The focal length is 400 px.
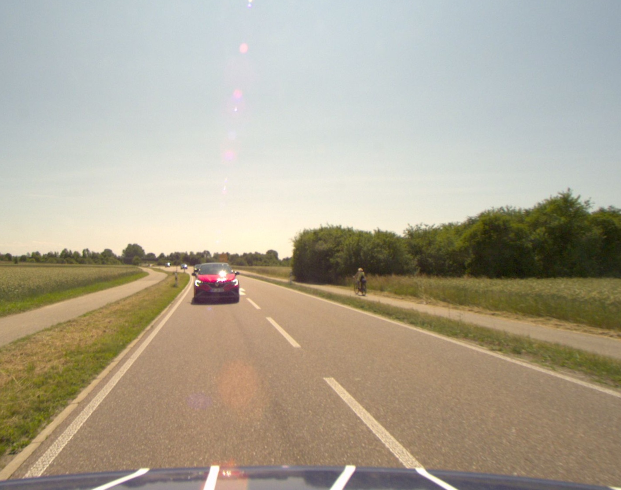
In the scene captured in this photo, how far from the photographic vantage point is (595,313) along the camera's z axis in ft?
48.0

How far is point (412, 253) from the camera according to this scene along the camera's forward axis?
39618 millimetres

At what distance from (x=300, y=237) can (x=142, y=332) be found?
113 feet

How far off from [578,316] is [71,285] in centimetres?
2419

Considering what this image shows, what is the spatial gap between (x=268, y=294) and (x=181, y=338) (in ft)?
37.4

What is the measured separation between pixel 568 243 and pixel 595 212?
890 cm

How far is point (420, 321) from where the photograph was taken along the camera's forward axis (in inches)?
448

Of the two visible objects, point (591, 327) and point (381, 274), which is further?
point (381, 274)

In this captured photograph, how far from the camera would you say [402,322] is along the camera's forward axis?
11143 mm

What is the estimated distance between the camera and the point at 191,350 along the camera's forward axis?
7300 mm

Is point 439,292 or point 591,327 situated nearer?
point 591,327

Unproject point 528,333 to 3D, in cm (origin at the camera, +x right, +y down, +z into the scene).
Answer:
(598, 262, 1329)

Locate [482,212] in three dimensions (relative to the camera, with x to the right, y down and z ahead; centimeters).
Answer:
(1778, -337, 5013)

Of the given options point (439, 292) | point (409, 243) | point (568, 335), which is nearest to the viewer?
point (568, 335)

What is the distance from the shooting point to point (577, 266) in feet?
124

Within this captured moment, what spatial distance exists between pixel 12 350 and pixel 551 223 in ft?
136

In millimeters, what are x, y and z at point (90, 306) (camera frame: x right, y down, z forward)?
(-9695, 2713, 15808)

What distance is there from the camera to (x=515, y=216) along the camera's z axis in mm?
44050

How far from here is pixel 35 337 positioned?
338 inches

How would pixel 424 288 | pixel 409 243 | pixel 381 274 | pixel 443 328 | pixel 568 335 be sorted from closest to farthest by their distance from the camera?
pixel 443 328 < pixel 568 335 < pixel 424 288 < pixel 381 274 < pixel 409 243

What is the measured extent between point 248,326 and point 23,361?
5284mm

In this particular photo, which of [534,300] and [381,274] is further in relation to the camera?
[381,274]

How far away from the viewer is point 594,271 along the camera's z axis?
123 feet
